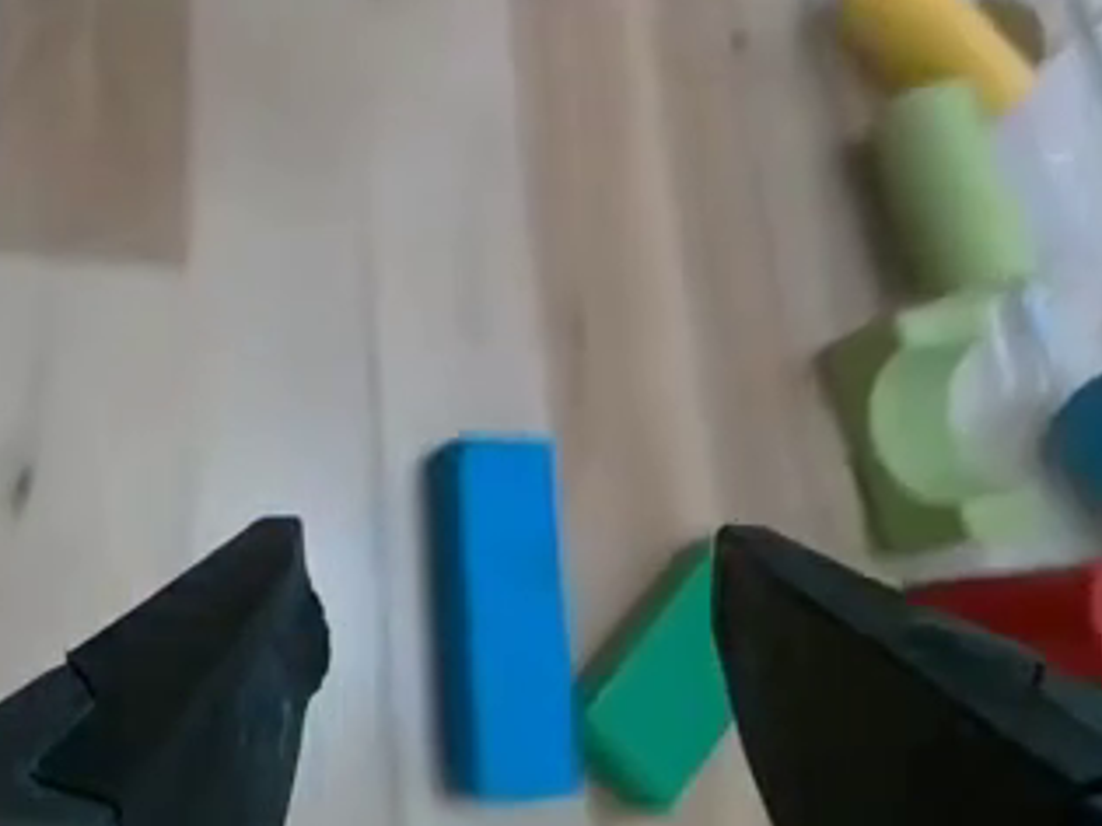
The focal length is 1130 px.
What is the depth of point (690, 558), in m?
0.267
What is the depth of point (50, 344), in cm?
23.3
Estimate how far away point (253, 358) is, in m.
0.249
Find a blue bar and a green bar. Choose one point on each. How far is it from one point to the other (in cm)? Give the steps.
Blue bar: at (498, 614), depth ≈ 23.7 cm
Green bar: at (652, 687), depth ≈ 24.5 cm
Gap in the image plane ≈ 3.8 cm
Depth gap = 24.5 − 23.7 = 0.8 cm
Straight-line distance = √(gap in the image plane² + depth gap²) = √(3.8² + 0.8²) = 3.9 cm
